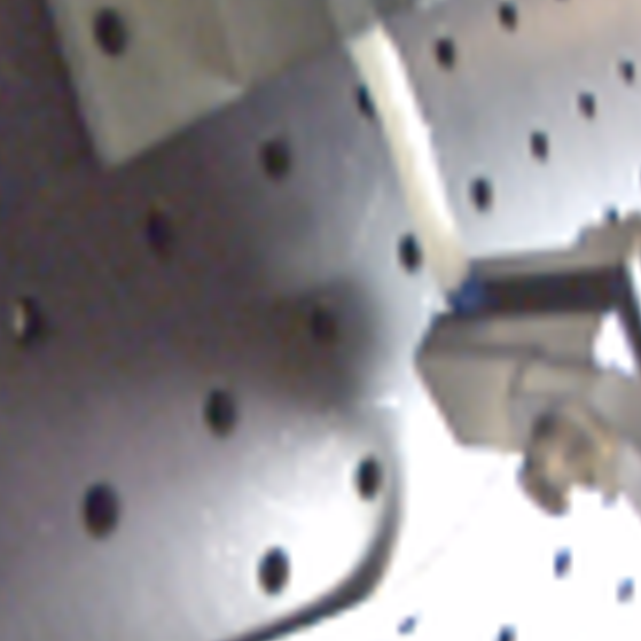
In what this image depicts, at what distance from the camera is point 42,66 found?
117mm

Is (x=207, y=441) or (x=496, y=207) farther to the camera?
(x=496, y=207)

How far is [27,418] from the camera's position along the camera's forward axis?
11.6cm

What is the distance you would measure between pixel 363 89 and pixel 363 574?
0.234 feet

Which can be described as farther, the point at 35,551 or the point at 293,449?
the point at 293,449

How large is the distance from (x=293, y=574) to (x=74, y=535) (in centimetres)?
4.3

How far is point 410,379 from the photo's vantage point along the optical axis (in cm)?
16.4

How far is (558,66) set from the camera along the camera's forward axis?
0.199 metres

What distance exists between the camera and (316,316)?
157mm

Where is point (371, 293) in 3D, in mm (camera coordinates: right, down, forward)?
(10, -4, 158)

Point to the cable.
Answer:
(394, 433)

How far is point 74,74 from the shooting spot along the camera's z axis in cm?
11.8

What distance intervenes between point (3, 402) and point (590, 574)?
6.18 inches

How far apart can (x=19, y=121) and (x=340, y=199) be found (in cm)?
6.2

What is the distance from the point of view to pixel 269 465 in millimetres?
143

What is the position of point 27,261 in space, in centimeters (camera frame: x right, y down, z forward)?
(-4.3, -0.7, 11.6)

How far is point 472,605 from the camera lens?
0.581 feet

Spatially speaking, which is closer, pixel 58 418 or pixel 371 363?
pixel 58 418
